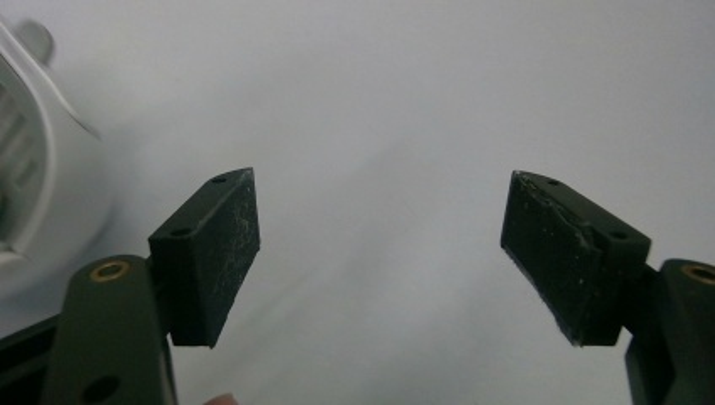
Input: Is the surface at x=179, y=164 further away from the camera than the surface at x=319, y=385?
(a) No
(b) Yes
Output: b
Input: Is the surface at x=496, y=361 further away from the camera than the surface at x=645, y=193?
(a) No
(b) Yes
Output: a
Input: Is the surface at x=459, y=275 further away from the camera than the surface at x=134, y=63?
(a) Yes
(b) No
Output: b
